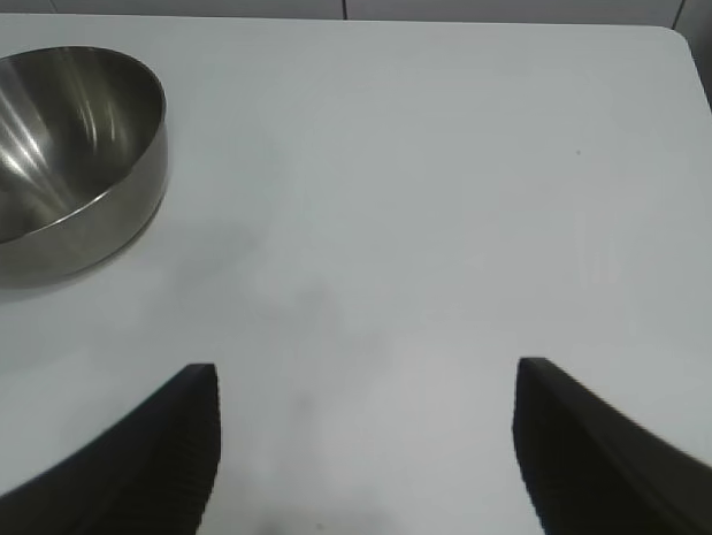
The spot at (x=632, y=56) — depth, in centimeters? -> 51.7
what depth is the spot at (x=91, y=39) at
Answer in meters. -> 0.547
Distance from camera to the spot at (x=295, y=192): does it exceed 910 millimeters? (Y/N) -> N
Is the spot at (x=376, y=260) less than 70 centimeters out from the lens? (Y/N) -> Y
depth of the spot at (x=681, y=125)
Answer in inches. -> 17.7
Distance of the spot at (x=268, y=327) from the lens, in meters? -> 0.335
